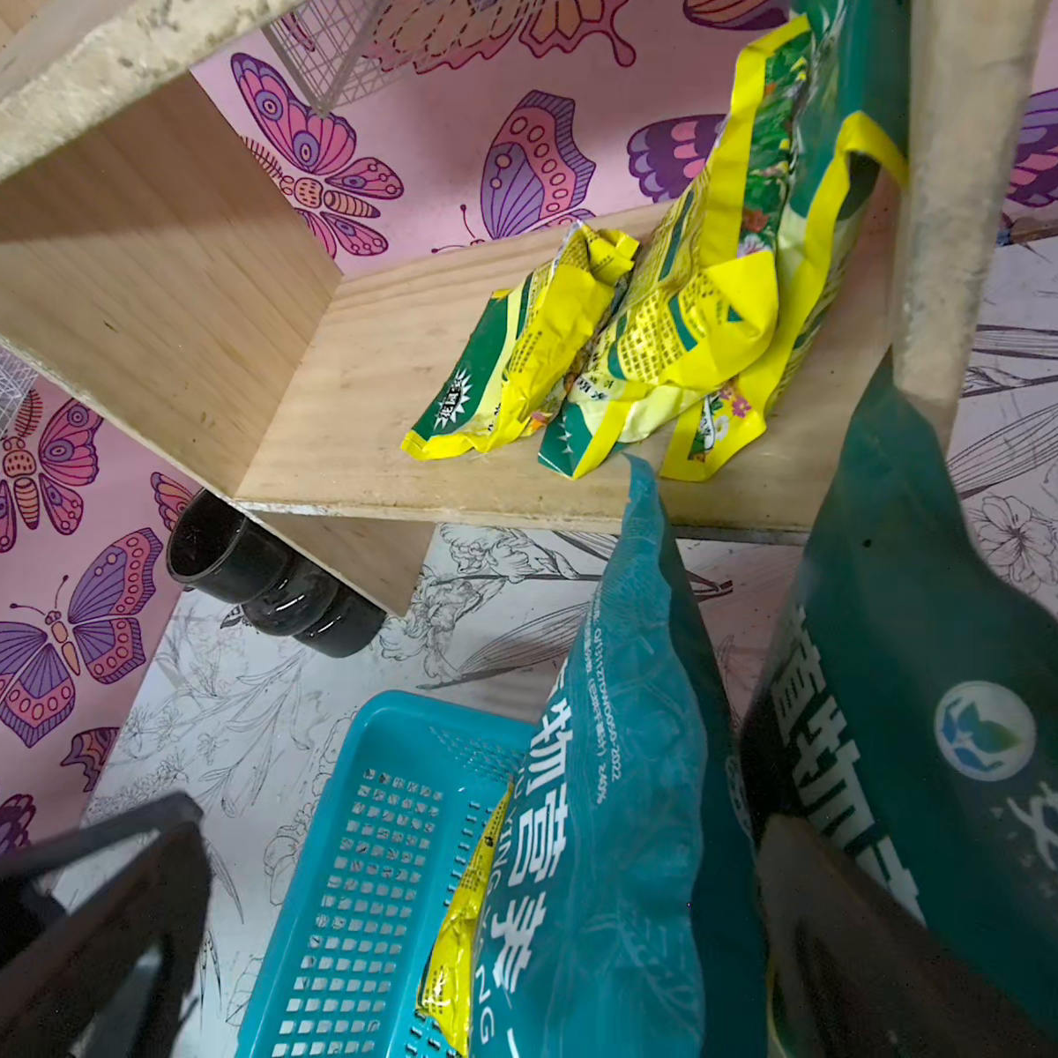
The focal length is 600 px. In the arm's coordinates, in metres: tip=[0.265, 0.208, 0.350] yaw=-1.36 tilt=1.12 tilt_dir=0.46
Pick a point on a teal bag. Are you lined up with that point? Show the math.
Teal bag: pixel (622, 949)
Spot straight below the gripper: (619, 893)
Offset right in the picture ~ 0.001 m
Offset up in the picture ~ -0.011 m
Picture right, in the arm's axes = (cos(yaw), sin(yaw)) = (cos(-1.36), sin(-1.36)) = (0.209, -0.978)
Picture up, in the arm's axes = (-sin(yaw), cos(yaw)) = (0.978, 0.209)
Move = offset right * picture right + offset up * picture up = 0.001 * (0.209, -0.978) + (-0.011) * (0.978, 0.209) = (-0.011, -0.003) m
New position = tip + move = (0.265, 0.208) + (-0.011, -0.003) = (0.254, 0.205) m
Distance to move = sqrt((-0.011)**2 + (-0.003)**2) = 0.011 m
Lined up (within 0.02 m)? 0.011 < 0.02, so yes
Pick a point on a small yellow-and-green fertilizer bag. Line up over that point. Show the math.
Small yellow-and-green fertilizer bag: pixel (693, 321)
Spot straight below the gripper: (619, 893)
Offset right in the picture ~ 0.049 m
Offset up in the picture ~ 0.136 m
Picture right, in the arm's axes = (cos(yaw), sin(yaw)) = (cos(-1.36), sin(-1.36)) = (0.209, -0.978)
Picture up, in the arm's axes = (-sin(yaw), cos(yaw)) = (0.978, 0.209)
Move = offset right * picture right + offset up * picture up = 0.049 * (0.209, -0.978) + 0.136 * (0.978, 0.209) = (0.143, -0.019) m
New position = tip + move = (0.265, 0.208) + (0.143, -0.019) = (0.408, 0.189) m
Distance to move = sqrt(0.143**2 + (-0.019)**2) = 0.144 m
Lined up already (within 0.02 m)? 0.144 >= 0.02, so no
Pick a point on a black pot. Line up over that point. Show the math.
Black pot: pixel (229, 560)
Spot straight below the gripper: (619, 893)
Offset right in the picture ~ -0.301 m
Offset up in the picture ~ 0.213 m
Picture right, in the arm's axes = (cos(yaw), sin(yaw)) = (cos(-1.36), sin(-1.36)) = (0.209, -0.978)
Picture up, in the arm's axes = (-sin(yaw), cos(yaw)) = (0.978, 0.209)
Move = offset right * picture right + offset up * picture up = -0.301 * (0.209, -0.978) + 0.213 * (0.978, 0.209) = (0.145, 0.339) m
New position = tip + move = (0.265, 0.208) + (0.145, 0.339) = (0.410, 0.547) m
Distance to move = sqrt(0.145**2 + 0.339**2) = 0.369 m
Lined up already (within 0.02 m)? 0.369 >= 0.02, so no
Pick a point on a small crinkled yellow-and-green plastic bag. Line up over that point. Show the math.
Small crinkled yellow-and-green plastic bag: pixel (505, 387)
Spot straight below the gripper: (619, 893)
Offset right in the picture ~ -0.029 m
Offset up in the picture ~ 0.174 m
Picture right, in the arm's axes = (cos(yaw), sin(yaw)) = (cos(-1.36), sin(-1.36)) = (0.209, -0.978)
Picture up, in the arm's axes = (-sin(yaw), cos(yaw)) = (0.978, 0.209)
Move = offset right * picture right + offset up * picture up = -0.029 * (0.209, -0.978) + 0.174 * (0.978, 0.209) = (0.164, 0.065) m
New position = tip + move = (0.265, 0.208) + (0.164, 0.065) = (0.429, 0.273) m
Distance to move = sqrt(0.164**2 + 0.065**2) = 0.176 m
Lined up already (within 0.02 m)? 0.176 >= 0.02, so no
